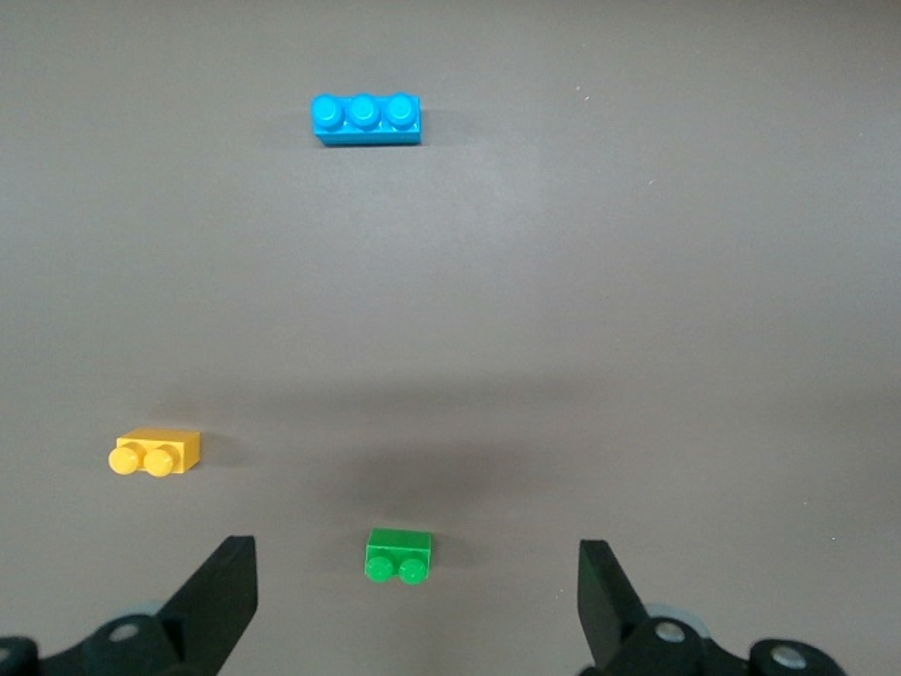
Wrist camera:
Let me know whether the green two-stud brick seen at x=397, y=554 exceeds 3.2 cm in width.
yes
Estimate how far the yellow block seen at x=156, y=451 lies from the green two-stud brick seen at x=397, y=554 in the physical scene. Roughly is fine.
24 cm
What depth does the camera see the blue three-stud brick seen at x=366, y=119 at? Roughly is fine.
46 cm
